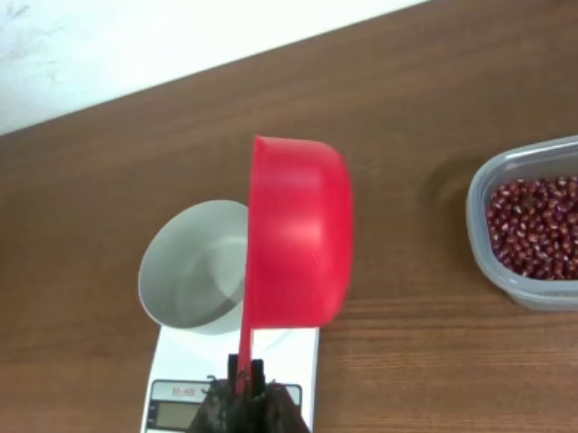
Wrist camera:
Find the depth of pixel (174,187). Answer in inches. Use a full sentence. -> By my estimate, pixel (174,187) is 23.0 in from the camera.
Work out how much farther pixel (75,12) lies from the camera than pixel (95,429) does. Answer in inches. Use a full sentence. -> How much farther pixel (75,12) is than pixel (95,429) from the camera: 7.5 in.
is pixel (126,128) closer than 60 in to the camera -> yes
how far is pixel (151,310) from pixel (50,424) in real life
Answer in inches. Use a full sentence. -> The estimated distance from pixel (151,310) to pixel (50,424) is 7.8 in.
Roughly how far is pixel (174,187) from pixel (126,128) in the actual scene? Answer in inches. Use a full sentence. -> Pixel (126,128) lies at a distance from pixel (174,187) of about 6.8 in.
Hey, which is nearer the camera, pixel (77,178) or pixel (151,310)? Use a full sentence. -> Checking pixel (77,178) against pixel (151,310), the one with less depth is pixel (151,310).
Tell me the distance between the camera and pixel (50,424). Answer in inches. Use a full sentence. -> Relative to the camera, pixel (50,424) sits at a depth of 18.0 in.
